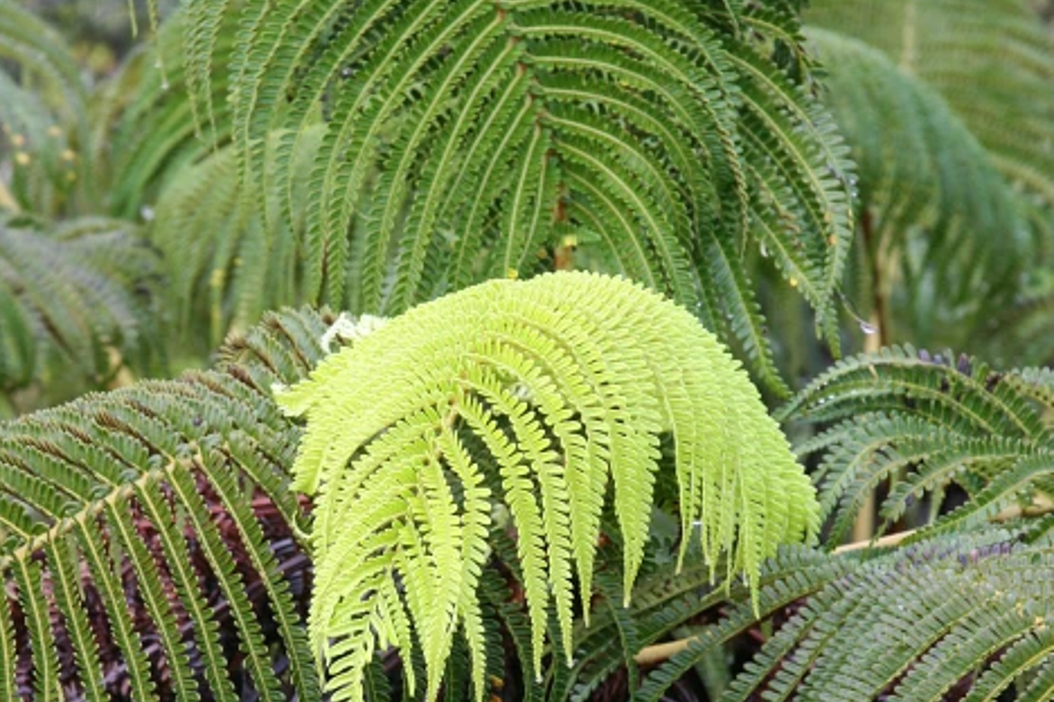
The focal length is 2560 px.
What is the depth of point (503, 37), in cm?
297.1
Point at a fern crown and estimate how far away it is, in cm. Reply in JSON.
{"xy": [525, 453], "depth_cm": 230.1}
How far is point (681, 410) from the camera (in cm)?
233.6
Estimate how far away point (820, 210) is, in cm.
295.0
